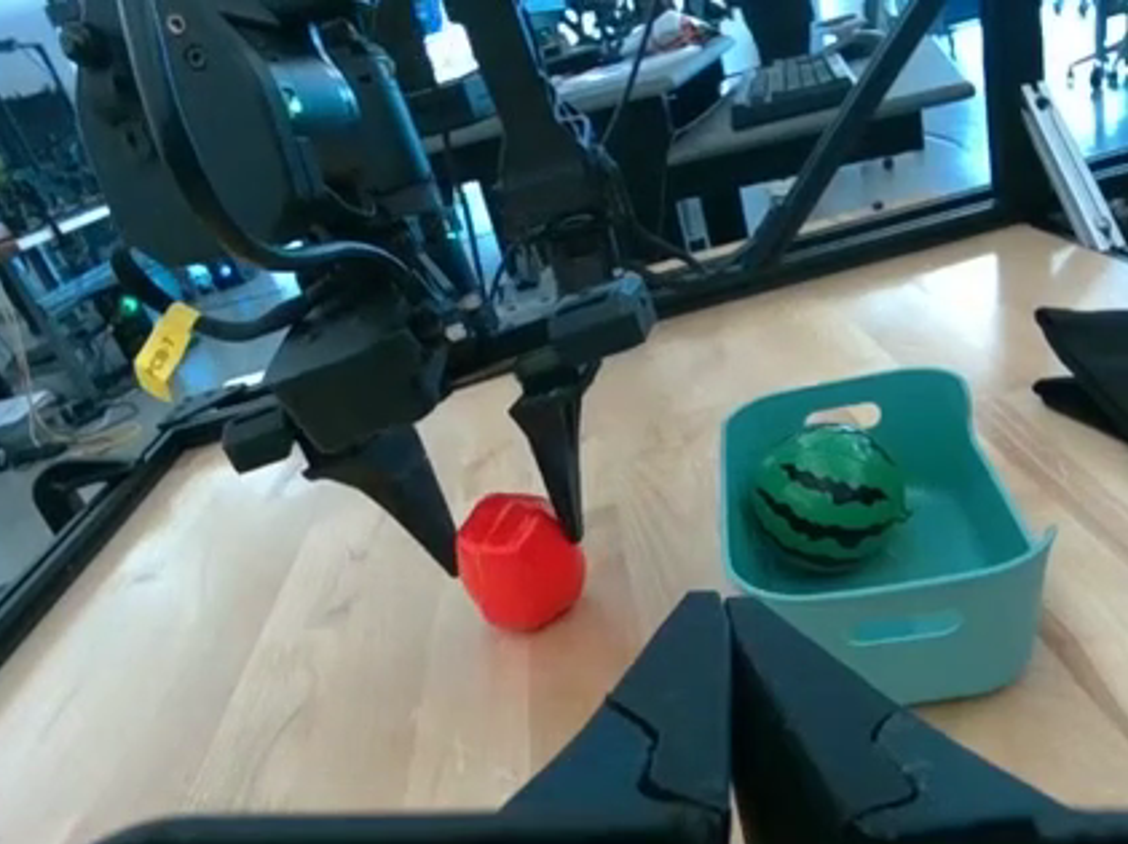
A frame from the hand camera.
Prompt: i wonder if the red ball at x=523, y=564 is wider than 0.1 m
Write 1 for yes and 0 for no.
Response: 0

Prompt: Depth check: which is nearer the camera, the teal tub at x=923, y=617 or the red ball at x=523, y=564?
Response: the teal tub

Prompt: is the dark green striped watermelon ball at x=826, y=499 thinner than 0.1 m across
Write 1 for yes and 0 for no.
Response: 1

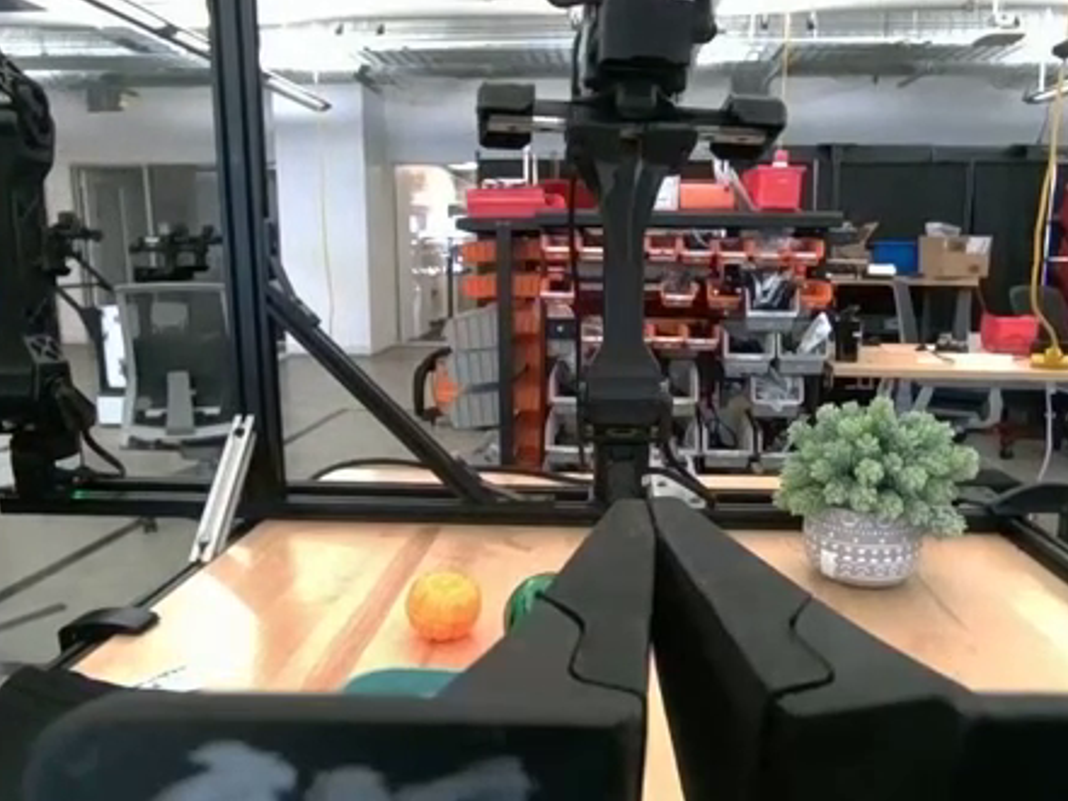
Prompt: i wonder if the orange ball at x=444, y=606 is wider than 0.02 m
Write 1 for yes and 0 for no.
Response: 1

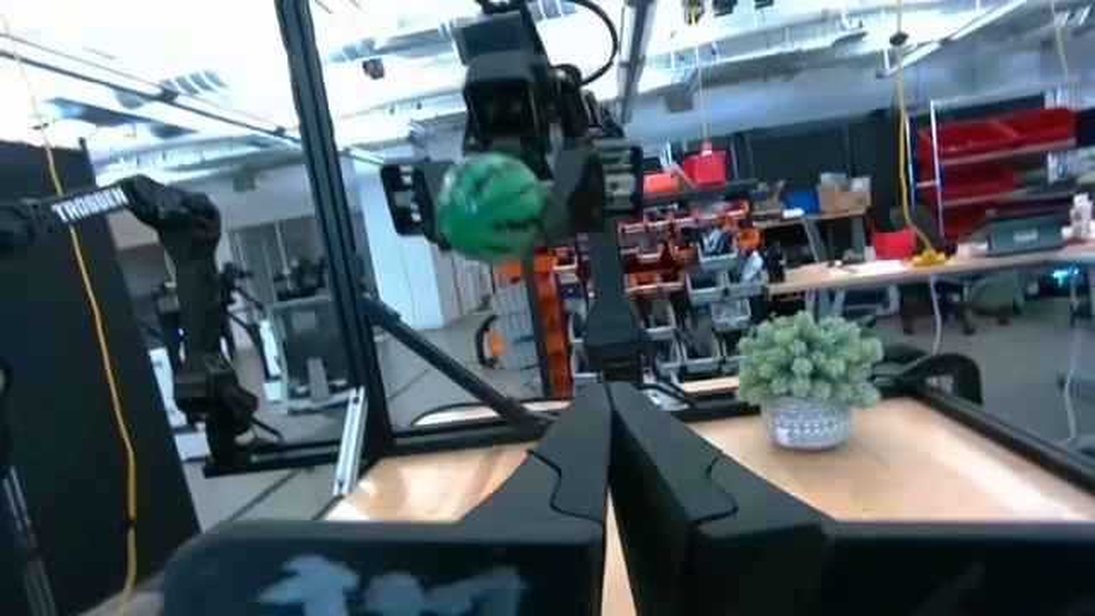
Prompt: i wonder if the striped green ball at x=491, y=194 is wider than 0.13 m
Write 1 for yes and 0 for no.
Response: 0

